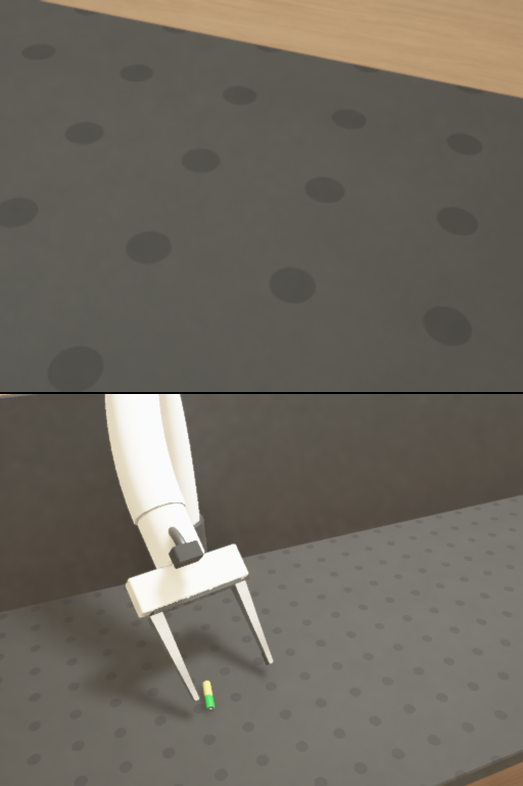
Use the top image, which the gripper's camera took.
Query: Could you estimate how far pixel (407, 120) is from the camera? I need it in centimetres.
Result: about 29.0 cm
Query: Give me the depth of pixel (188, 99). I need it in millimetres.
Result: about 291 mm
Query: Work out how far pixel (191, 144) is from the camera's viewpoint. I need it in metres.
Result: about 0.267 m
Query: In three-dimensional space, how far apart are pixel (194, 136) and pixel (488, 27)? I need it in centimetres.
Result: about 192.4 cm
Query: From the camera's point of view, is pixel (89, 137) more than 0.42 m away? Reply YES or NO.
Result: NO
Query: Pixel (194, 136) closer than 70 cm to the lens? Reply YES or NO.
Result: YES
